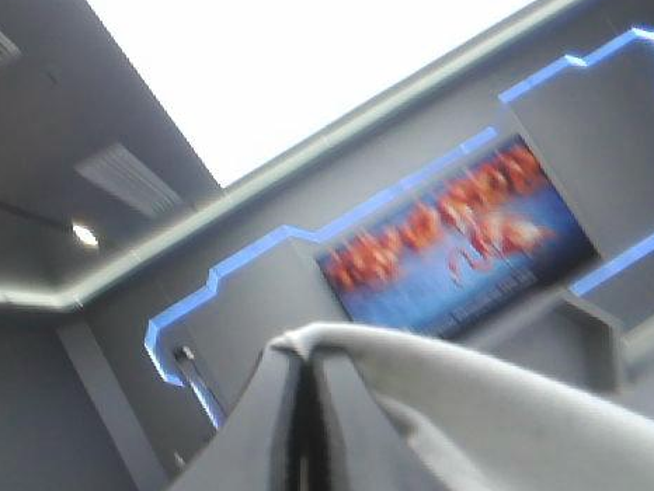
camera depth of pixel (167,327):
4.19 meters
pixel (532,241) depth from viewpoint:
4.29 meters
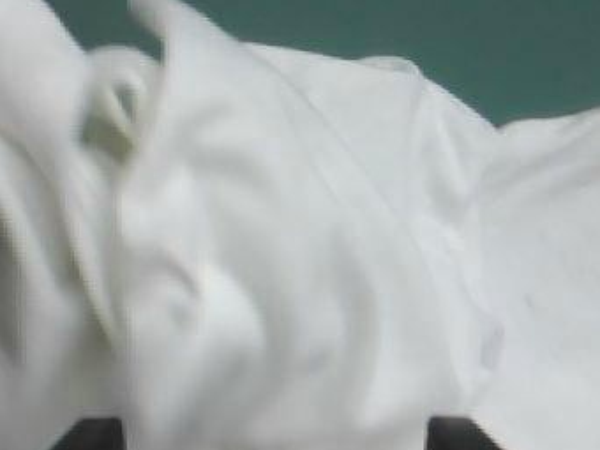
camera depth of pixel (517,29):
0.28 meters
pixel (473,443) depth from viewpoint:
0.11 meters
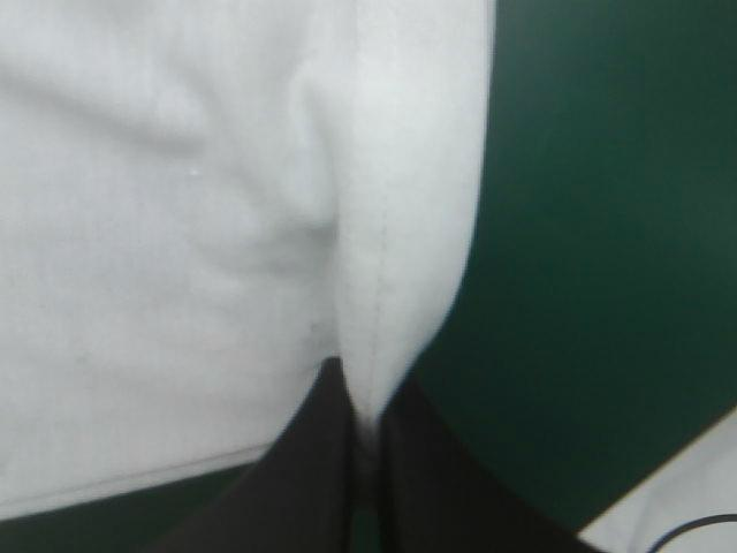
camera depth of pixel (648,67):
0.10 meters
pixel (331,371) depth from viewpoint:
0.11 meters
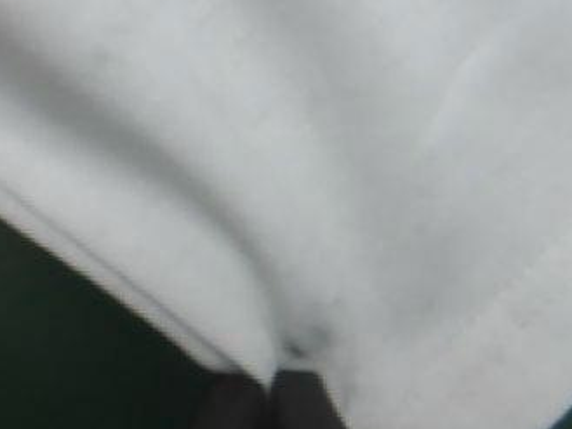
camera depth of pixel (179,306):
0.12 meters
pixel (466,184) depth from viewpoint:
0.13 meters
